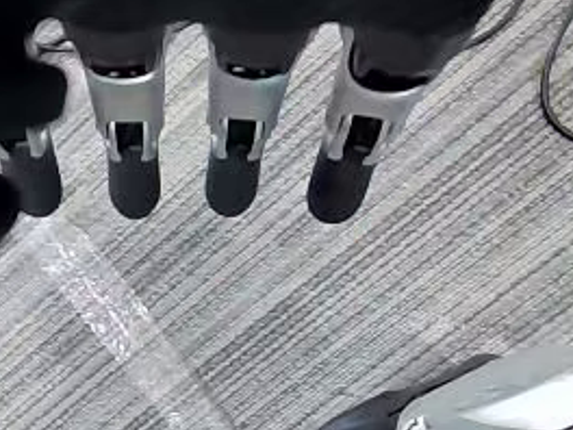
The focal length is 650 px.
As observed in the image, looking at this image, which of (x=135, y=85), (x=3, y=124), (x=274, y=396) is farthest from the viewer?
(x=274, y=396)

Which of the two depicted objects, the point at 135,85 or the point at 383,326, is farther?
the point at 383,326

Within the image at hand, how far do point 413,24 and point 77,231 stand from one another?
0.585 meters

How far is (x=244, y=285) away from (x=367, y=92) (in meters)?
0.496

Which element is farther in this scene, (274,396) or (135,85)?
(274,396)

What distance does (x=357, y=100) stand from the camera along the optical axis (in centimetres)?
14.6

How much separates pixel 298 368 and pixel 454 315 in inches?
5.51

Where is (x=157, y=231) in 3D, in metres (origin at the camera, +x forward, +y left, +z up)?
(0.639, 0.124, -0.014)

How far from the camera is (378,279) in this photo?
62.5 centimetres

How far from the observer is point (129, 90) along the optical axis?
14.5 cm

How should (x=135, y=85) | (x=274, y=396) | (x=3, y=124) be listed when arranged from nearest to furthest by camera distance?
(x=3, y=124)
(x=135, y=85)
(x=274, y=396)

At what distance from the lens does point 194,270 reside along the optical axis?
631 millimetres

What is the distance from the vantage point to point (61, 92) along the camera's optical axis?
0.211 ft

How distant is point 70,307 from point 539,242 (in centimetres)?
42.5

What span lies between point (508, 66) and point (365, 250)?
199 millimetres

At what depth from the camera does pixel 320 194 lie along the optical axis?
186 mm

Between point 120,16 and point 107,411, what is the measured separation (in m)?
0.572

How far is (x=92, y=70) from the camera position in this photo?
136 millimetres

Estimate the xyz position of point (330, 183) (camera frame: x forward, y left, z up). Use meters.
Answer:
(0.179, -0.010, 0.007)

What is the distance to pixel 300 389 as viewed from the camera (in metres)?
0.604

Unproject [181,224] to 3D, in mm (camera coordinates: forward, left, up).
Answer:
(641, 101, -8)

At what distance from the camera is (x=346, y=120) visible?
6.07 inches
